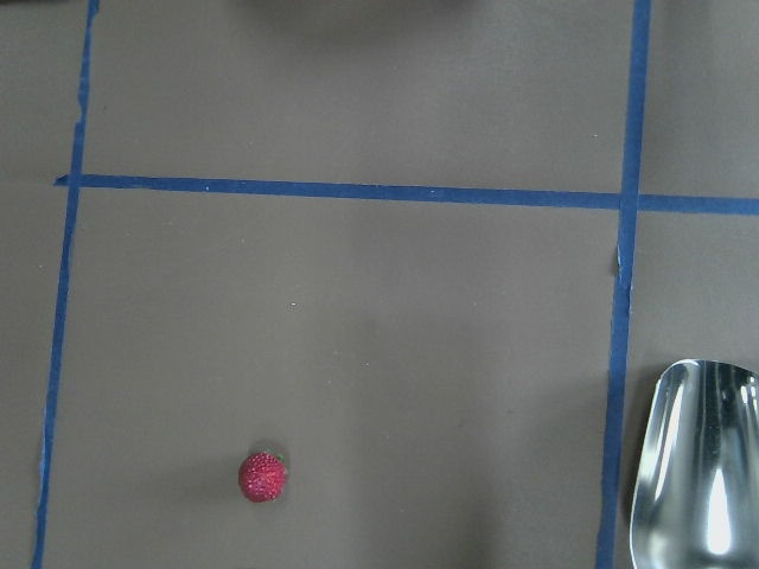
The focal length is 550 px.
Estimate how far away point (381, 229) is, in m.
0.372
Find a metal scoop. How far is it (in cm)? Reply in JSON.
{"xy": [694, 520], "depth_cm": 30.9}
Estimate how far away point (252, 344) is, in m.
0.387
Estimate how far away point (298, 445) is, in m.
0.377
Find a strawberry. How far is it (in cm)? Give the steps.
Location: (262, 477)
Endpoints: (239, 468), (283, 486)
Span in the image = √((283 − 239)² + (486 − 468)²) = 48 px
Actual span ≈ 3.1 cm
Distance from the camera = focal length × actual span ÷ span in the image = 550 × 3.1 ÷ 48 = 35.5 cm
